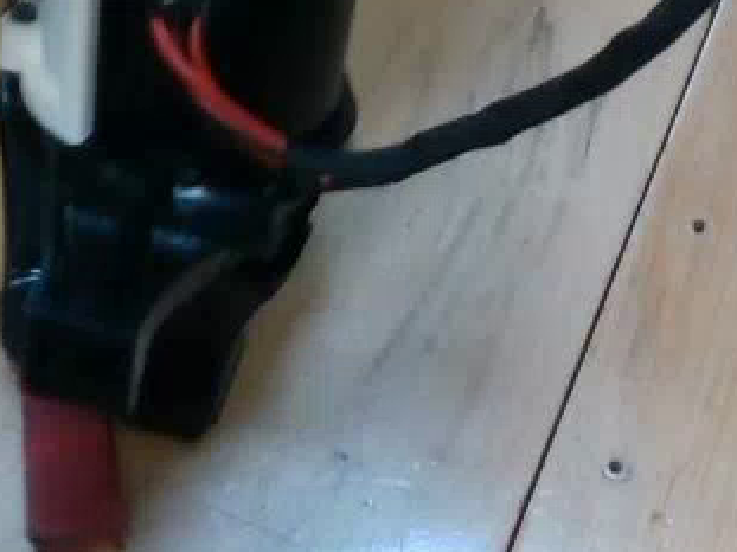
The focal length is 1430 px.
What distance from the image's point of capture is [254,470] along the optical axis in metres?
0.36

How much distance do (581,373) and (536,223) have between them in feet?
0.14

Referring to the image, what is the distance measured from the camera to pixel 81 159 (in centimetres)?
25.9

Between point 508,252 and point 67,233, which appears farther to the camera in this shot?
point 508,252

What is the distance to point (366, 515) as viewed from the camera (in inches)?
13.87

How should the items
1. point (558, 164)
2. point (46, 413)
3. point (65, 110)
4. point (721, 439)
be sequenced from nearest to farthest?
point (65, 110)
point (46, 413)
point (721, 439)
point (558, 164)

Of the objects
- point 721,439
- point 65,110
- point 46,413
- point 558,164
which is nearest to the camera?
point 65,110

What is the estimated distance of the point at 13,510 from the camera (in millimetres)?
350

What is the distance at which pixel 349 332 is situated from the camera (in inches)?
14.61

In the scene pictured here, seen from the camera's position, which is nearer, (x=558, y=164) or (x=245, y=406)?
(x=245, y=406)

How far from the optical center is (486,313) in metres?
0.37

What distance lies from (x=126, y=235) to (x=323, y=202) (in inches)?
5.02

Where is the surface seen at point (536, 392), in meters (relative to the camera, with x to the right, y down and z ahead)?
(0.042, 0.029, 0.366)

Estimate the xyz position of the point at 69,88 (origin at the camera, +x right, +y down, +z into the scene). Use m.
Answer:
(-0.052, -0.033, 0.249)

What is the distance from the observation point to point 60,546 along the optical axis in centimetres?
32.8

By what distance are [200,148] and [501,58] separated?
16.6 cm

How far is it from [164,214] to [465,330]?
129 mm

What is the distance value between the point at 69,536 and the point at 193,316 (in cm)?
6.3

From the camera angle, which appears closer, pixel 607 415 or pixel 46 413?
pixel 46 413

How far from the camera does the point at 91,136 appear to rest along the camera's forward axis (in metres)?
0.26

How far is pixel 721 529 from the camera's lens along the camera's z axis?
1.159ft

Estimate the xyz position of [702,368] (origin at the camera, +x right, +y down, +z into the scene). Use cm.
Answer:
(8.4, 2.3, 36.9)

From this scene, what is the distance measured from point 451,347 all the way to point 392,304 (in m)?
0.02
